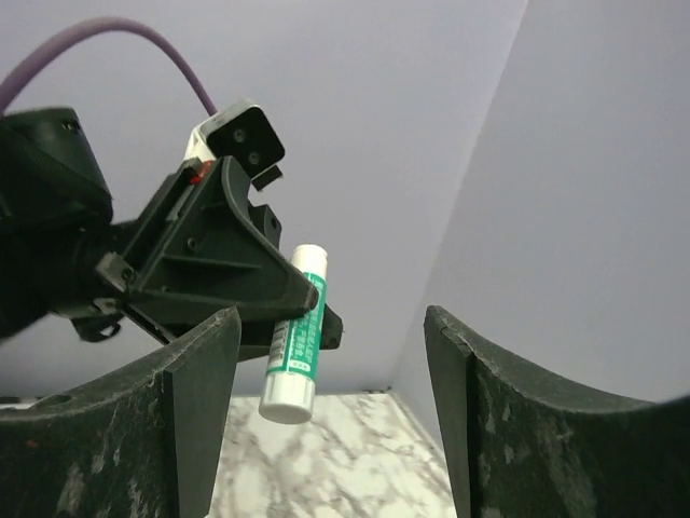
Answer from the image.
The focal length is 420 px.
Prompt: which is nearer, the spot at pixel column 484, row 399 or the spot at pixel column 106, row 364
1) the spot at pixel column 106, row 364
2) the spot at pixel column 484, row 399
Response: 2

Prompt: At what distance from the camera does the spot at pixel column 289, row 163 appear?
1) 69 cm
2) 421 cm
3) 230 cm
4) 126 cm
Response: 1

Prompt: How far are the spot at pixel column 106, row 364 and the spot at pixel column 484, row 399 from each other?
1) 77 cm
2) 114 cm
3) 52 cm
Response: 1

